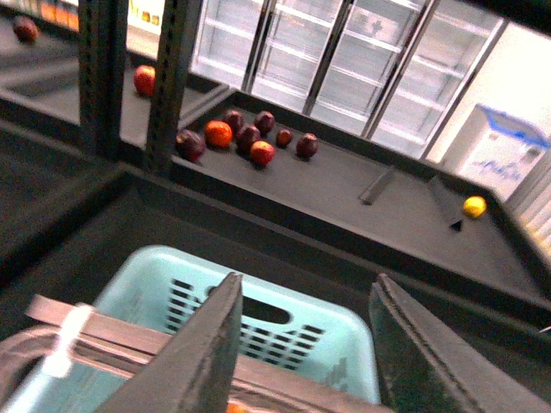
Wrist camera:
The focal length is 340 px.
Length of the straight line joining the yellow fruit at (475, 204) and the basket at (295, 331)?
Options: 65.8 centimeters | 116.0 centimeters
116.0 centimeters
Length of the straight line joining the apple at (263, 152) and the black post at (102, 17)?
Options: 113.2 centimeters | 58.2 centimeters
58.2 centimeters
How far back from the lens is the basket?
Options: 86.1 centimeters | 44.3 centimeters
44.3 centimeters
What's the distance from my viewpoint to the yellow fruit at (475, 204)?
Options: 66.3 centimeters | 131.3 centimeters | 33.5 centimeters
131.3 centimeters
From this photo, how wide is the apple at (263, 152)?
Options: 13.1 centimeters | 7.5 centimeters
7.5 centimeters
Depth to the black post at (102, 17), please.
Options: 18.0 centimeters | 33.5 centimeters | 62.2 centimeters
62.2 centimeters
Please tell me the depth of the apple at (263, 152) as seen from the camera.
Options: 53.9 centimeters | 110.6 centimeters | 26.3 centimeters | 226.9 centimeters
110.6 centimeters
